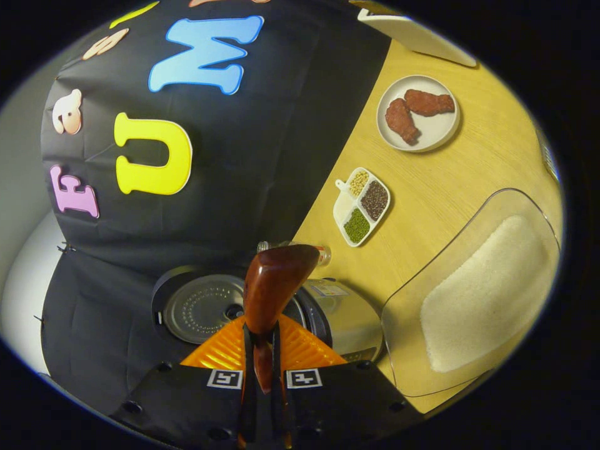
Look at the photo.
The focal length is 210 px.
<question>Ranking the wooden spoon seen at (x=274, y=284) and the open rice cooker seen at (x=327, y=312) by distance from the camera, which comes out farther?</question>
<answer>The open rice cooker.</answer>
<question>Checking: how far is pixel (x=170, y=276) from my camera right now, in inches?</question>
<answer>Around 10.5 inches.</answer>
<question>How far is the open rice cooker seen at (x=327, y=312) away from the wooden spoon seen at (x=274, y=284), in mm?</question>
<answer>Around 205 millimetres.</answer>
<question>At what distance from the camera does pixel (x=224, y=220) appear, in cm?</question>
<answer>Around 72.7 centimetres.</answer>
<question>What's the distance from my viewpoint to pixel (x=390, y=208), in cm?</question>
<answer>Around 37.7 centimetres.</answer>
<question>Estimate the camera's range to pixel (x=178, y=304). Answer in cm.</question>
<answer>Around 29.1 centimetres.</answer>
